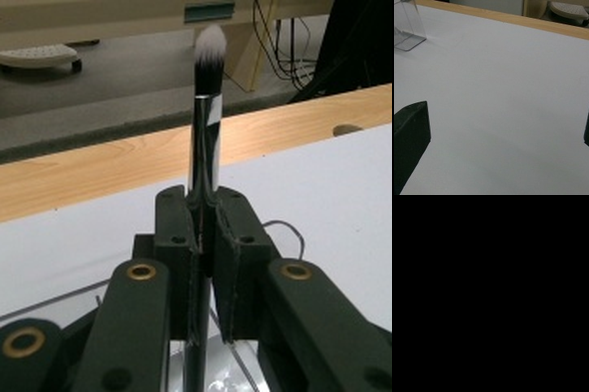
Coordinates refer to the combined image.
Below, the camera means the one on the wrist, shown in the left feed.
Question: Please identify which of pixel (x=260, y=48) and pixel (x=17, y=304) is nearest the camera. Reply in plain English.
Answer: That would be pixel (x=17, y=304).

Question: Pixel (x=58, y=276) — depth? Reply in plain English.
Answer: That's 0.23 metres.

Question: How much distance separates the camera from pixel (x=333, y=49)? Reply in plain English.
Answer: It's about 1.43 metres away.

Question: Out of pixel (x=46, y=52) and pixel (x=56, y=144), which one is the farther away? Reply in plain English.
Answer: It would be pixel (x=46, y=52).

Question: How far away does pixel (x=182, y=164) sit from the point where this was shot? Reply in plain English.
Answer: Pixel (x=182, y=164) sits about 0.36 metres away.

Question: Distance between pixel (x=260, y=48) and pixel (x=46, y=52) please
Reply in plain English.
Answer: The distance is about 0.96 metres.

